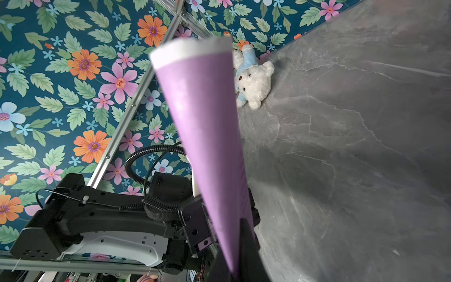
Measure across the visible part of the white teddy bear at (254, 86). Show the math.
Physical span ~ 21.0 cm
Edges: (252, 46), (256, 108)
Span in pixels = sqrt((256 - 252)**2 + (108 - 46)**2) = 62 px
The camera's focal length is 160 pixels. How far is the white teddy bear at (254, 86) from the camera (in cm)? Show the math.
Distance from the camera = focal length * physical span / span in pixels = 160 * 21.0 / 62 = 54.2 cm
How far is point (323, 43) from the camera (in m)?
0.44
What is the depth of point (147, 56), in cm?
66.2
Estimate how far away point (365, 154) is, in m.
0.26
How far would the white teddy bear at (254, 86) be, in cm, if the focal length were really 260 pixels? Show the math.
Distance from the camera = focal length * physical span / span in pixels = 260 * 21.0 / 62 = 88.1 cm
